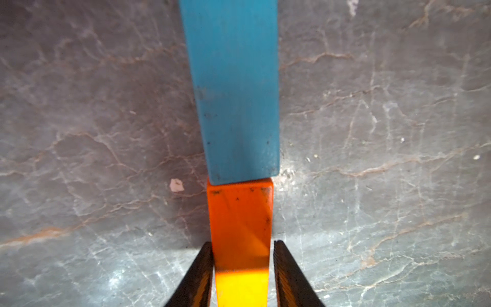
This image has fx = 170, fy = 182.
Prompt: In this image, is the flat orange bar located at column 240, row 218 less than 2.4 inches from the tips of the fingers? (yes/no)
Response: Yes.

